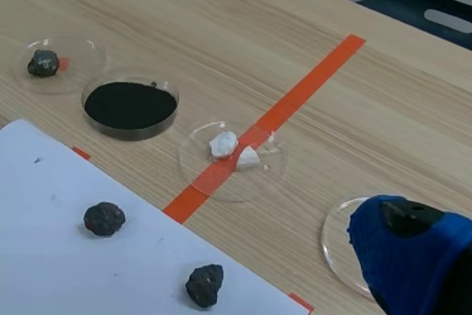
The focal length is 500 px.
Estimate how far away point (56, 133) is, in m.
0.432
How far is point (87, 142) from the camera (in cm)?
42.7
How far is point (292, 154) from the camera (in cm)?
43.0
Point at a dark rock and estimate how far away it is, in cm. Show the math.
Pixel: (203, 284)
Edge pixels: (197, 305), (210, 264)
Apparent size = √((210 − 197)² + (305 − 264)²) = 43 px
True size ≈ 2.9 cm
Distance = focal length × true size ÷ apparent size = 500 × 2.9 ÷ 43 = 33.7 cm
